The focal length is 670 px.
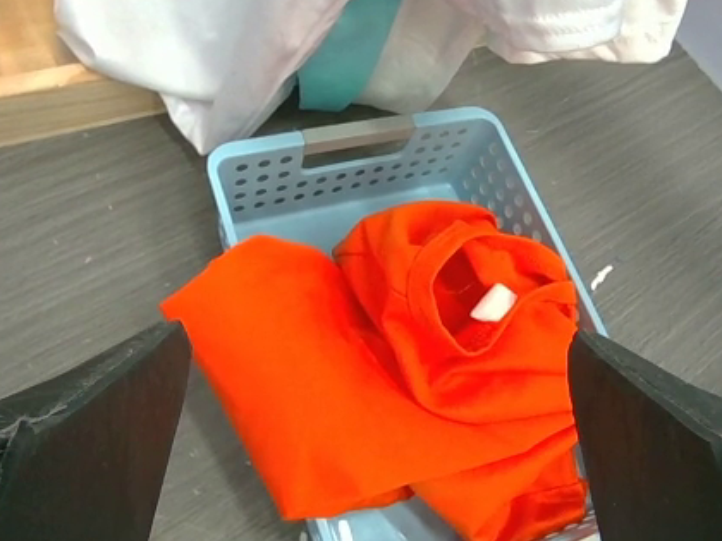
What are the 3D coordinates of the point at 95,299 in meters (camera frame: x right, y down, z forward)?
(-0.173, 0.019, 0.445)

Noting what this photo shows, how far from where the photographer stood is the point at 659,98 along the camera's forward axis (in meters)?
0.653

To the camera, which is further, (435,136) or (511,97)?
(511,97)

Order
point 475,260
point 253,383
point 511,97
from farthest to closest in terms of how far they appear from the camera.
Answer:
1. point 511,97
2. point 475,260
3. point 253,383

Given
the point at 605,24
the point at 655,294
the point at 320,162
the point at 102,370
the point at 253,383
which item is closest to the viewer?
the point at 102,370

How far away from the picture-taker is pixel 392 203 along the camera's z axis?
52.3 centimetres

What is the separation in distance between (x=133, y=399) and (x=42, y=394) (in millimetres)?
19

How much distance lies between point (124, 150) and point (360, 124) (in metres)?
0.177

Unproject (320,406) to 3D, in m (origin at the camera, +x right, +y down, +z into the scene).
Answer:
(-0.020, 0.066, 0.332)

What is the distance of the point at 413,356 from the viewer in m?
0.361

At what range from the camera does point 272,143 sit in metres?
0.427

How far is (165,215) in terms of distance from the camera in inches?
18.93

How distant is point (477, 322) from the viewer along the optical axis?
0.371 m

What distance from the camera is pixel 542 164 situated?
0.582m

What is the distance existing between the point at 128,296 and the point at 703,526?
1.362 feet

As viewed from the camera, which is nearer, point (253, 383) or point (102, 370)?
point (102, 370)

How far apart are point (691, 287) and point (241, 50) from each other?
1.357 feet

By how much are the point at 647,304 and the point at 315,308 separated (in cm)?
31.3

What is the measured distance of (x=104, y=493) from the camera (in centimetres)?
10.8

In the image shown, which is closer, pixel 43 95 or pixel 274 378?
pixel 274 378

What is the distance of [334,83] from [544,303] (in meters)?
0.202

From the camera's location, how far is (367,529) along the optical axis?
41.3cm

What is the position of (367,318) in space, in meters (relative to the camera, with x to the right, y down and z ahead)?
(0.004, 0.027, 0.387)
